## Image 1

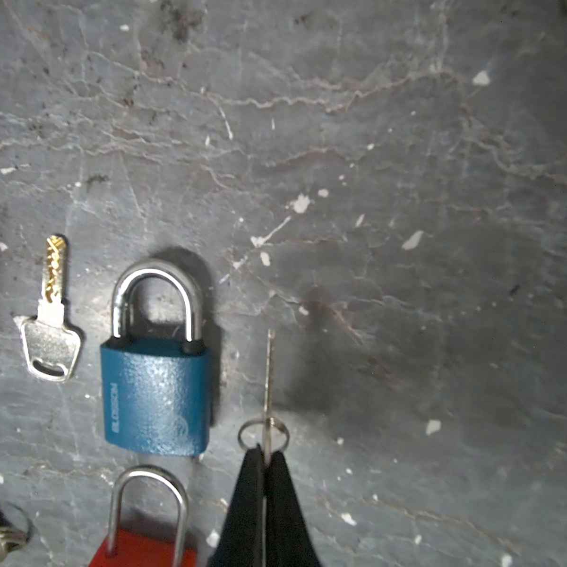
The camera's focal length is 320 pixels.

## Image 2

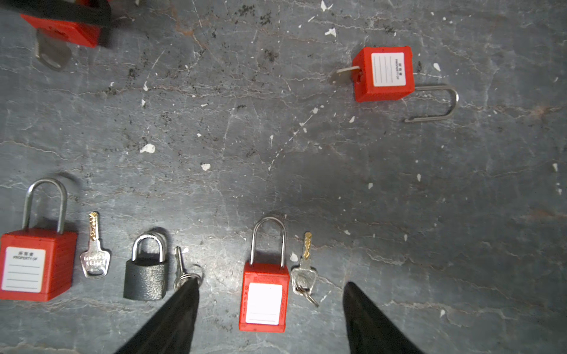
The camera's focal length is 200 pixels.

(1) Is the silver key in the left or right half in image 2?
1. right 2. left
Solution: 2.
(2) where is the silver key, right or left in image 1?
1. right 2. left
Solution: 2.
